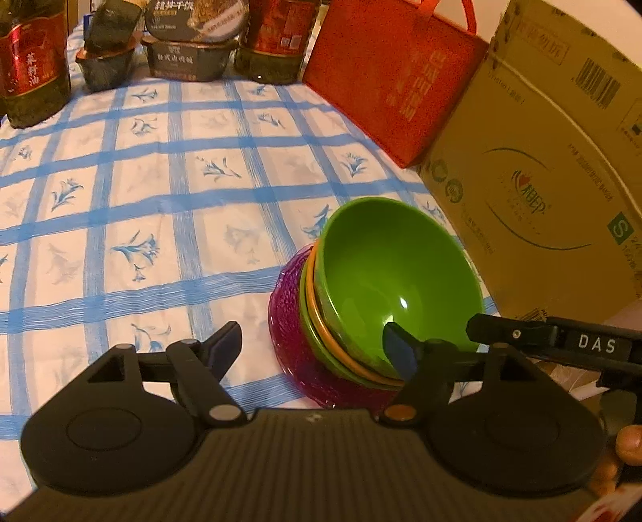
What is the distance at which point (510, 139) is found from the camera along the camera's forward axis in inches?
13.01

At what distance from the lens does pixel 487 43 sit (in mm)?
313

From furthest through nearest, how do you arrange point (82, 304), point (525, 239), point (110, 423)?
1. point (525, 239)
2. point (82, 304)
3. point (110, 423)

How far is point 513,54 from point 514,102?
76 millimetres

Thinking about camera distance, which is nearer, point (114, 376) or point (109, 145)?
point (114, 376)

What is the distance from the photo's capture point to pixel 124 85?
1.455 ft

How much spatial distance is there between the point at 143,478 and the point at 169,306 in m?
0.26

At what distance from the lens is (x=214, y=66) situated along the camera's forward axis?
0.48 meters

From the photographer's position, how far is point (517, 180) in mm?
336

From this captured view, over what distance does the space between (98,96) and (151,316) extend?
18.82 inches

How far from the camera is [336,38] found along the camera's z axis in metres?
0.48

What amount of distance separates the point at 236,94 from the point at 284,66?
128 millimetres

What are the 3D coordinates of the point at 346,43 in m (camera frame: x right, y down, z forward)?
(0.066, -0.408, 0.474)

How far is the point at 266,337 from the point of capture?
0.28 metres

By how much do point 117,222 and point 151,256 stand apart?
68mm

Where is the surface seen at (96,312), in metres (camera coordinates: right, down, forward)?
(-0.219, 0.059, 0.240)

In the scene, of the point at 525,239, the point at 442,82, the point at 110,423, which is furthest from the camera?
the point at 442,82

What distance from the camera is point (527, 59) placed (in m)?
0.26

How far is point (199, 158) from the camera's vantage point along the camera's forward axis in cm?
38.9

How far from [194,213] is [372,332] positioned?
0.24 m

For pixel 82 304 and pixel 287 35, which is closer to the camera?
pixel 82 304

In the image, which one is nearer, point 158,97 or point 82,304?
point 82,304

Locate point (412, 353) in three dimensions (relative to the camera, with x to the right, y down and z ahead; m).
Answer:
(0.038, 0.038, 0.105)
